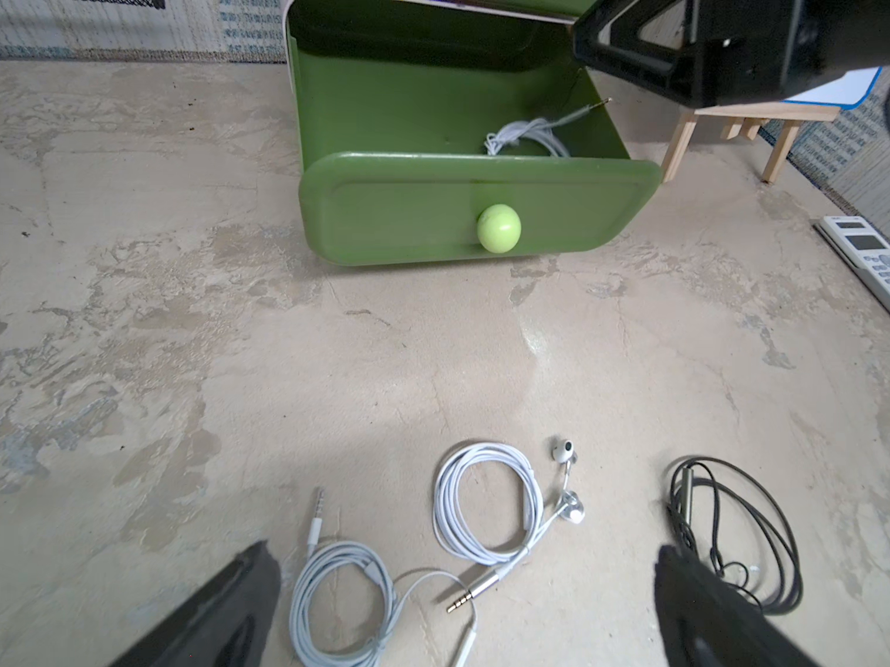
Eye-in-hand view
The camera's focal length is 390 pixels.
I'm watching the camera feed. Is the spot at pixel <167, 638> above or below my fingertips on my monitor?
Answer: Below.
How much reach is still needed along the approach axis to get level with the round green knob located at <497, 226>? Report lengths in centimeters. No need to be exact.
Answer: 14 cm.
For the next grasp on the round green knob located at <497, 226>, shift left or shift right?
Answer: Right.
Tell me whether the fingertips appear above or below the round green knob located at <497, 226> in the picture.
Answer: Below.
